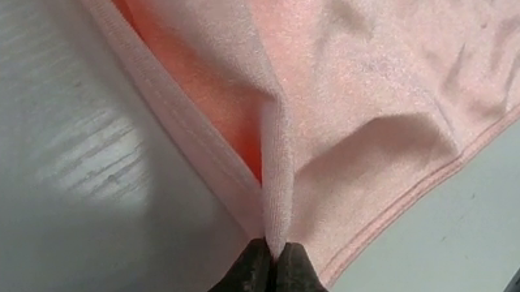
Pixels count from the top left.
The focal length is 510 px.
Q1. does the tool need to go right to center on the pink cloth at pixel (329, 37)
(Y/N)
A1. Y

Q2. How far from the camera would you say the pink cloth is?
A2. 6.7 in

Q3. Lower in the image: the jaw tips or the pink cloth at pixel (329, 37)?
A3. the jaw tips

